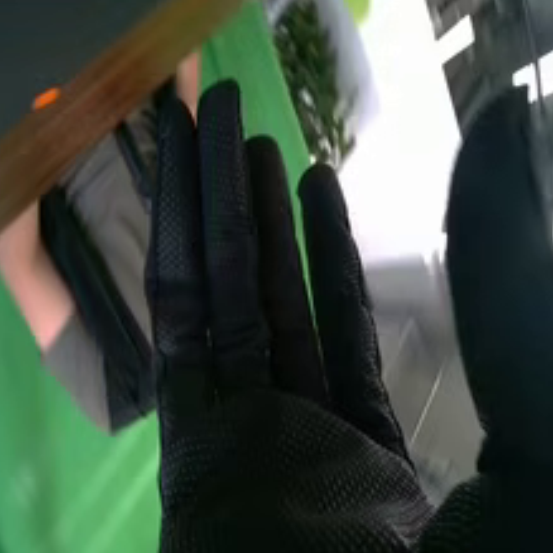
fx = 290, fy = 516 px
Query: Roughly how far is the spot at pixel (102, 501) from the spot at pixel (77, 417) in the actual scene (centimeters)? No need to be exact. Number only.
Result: 21
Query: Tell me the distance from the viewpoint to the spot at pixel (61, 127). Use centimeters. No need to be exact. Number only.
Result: 28
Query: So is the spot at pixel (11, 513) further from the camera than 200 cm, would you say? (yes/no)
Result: No
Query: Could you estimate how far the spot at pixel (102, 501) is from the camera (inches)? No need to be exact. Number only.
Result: 44
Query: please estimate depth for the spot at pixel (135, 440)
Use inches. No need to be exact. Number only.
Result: 46
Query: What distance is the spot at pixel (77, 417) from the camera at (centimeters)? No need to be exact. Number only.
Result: 111
